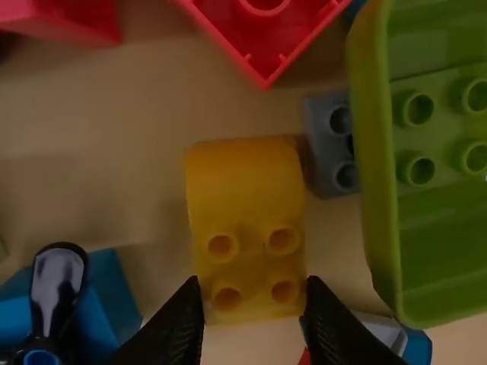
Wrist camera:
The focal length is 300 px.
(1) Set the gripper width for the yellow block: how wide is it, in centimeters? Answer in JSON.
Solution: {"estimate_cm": 2.9}
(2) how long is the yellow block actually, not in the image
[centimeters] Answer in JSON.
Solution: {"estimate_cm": 5.2}
